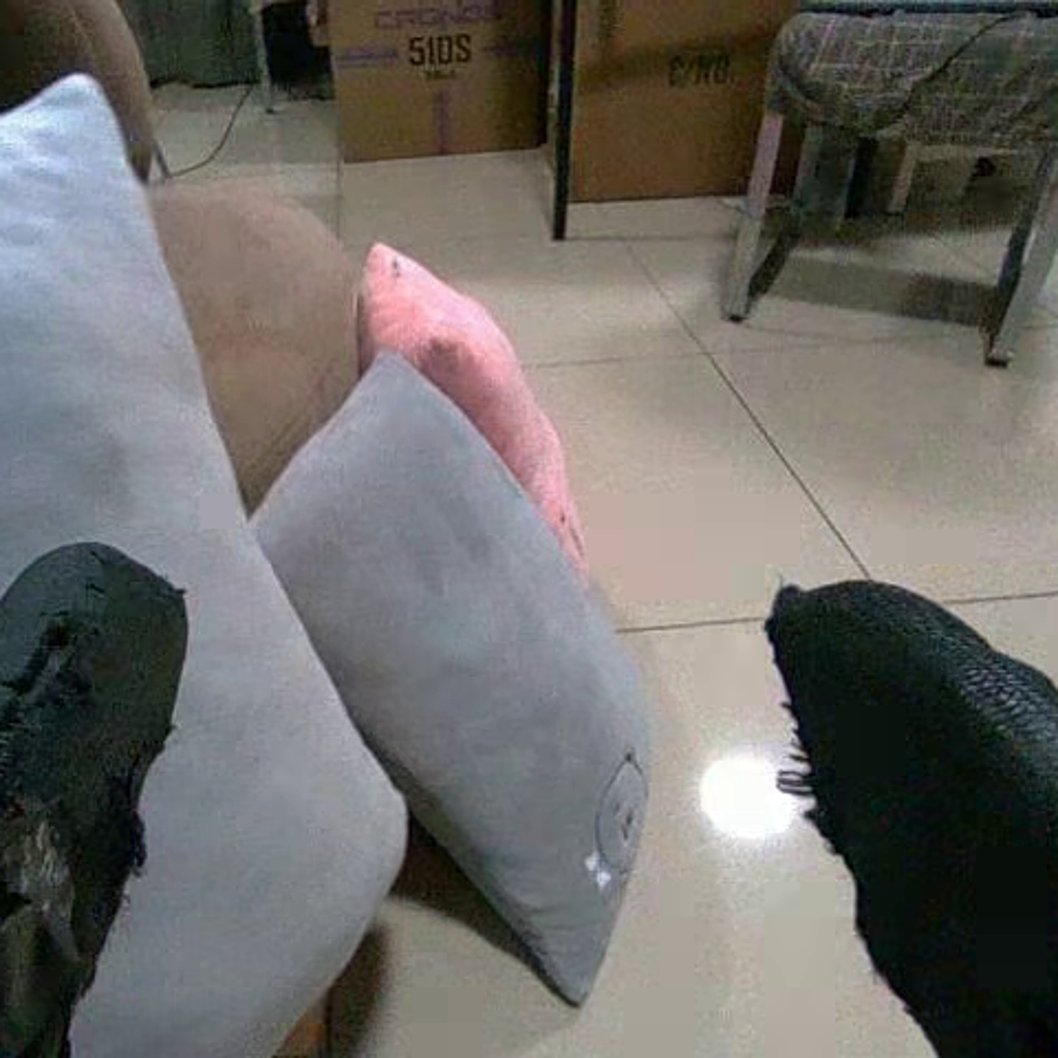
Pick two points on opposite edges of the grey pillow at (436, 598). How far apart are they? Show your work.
Actual span ≈ 36.2 cm
Endpoints: (327, 428), (623, 890)
Apparent span = √((623 - 327)² + (890 - 428)²) = 549 px
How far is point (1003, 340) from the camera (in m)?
1.206
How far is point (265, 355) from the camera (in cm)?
58.5
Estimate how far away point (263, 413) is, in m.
0.561
